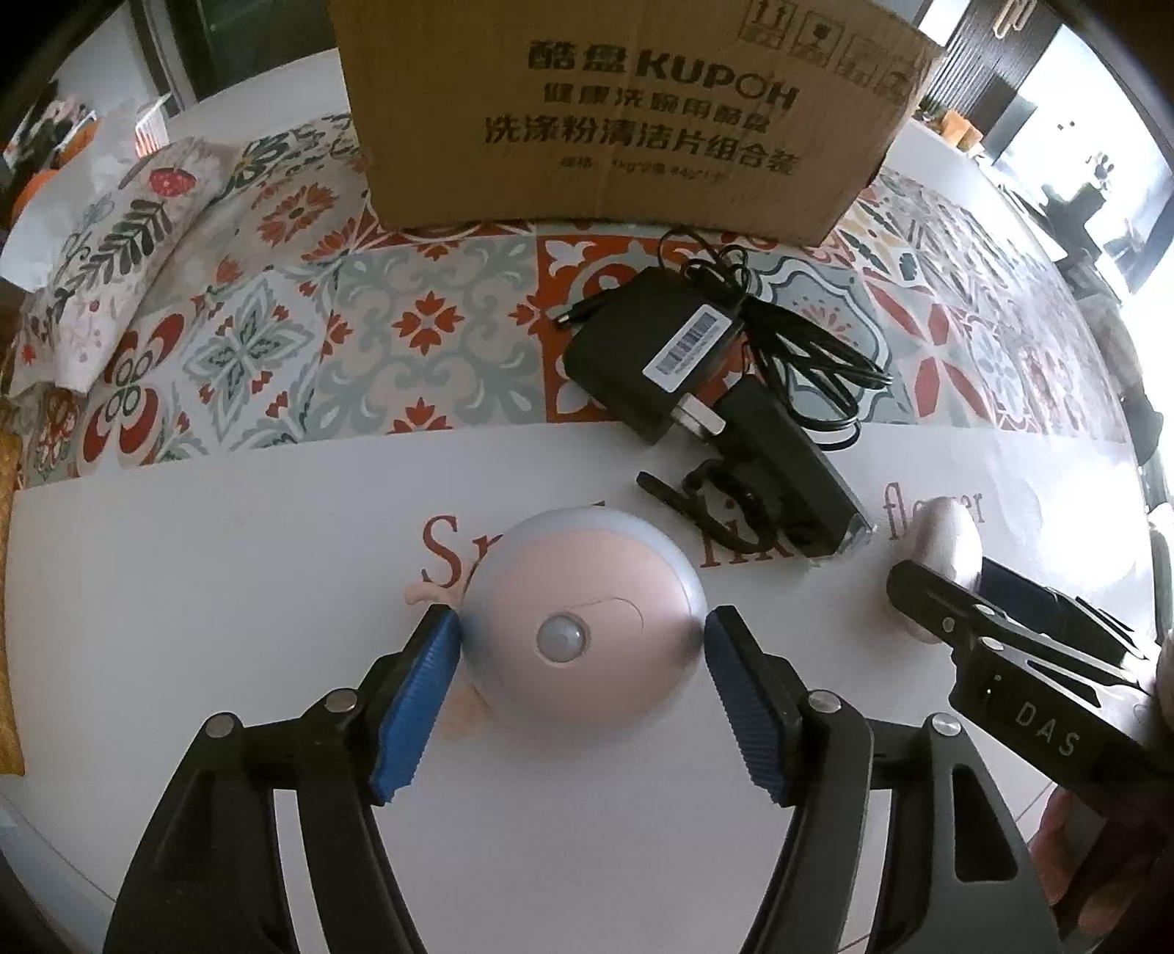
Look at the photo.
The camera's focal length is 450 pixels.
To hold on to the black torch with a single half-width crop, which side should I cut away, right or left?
Left

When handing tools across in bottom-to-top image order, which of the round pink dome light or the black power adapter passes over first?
The round pink dome light

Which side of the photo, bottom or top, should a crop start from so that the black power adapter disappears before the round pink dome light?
Top

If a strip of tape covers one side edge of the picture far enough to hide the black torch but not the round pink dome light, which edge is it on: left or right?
Right

